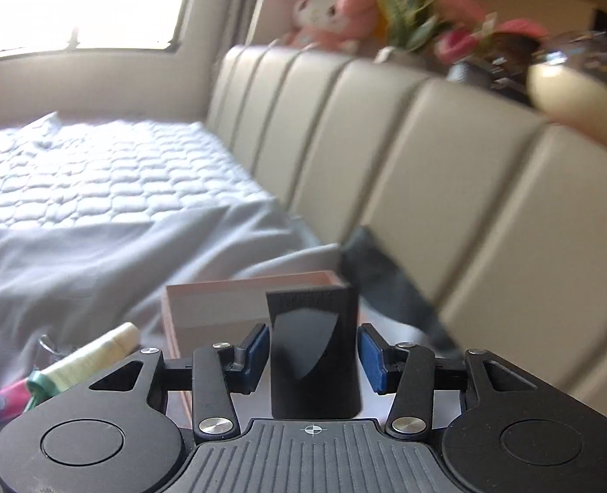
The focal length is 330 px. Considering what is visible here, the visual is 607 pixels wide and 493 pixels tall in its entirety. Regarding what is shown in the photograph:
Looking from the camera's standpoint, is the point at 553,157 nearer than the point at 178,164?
Yes

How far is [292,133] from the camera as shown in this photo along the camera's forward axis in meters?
0.630

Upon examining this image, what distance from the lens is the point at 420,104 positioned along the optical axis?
1.261 ft

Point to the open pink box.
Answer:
(223, 303)

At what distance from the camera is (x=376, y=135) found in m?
0.447

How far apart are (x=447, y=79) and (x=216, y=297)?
397mm

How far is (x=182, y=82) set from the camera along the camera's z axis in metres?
1.715

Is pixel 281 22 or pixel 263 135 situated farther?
pixel 281 22

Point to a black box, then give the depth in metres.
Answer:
(313, 348), 0.122 metres

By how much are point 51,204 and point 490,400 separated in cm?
67.7

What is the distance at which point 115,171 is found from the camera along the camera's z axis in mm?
644

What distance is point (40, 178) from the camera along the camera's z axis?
0.535 meters

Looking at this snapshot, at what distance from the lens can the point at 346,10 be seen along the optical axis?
2.688 ft

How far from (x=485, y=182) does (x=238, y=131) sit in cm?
71.5

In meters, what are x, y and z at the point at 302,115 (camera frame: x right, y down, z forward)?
(-0.002, -0.255, 0.603)

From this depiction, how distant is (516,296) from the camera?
0.282m

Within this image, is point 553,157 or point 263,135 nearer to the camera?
point 553,157

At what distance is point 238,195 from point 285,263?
283mm

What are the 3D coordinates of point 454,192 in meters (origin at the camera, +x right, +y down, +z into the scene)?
(0.174, -0.063, 0.346)
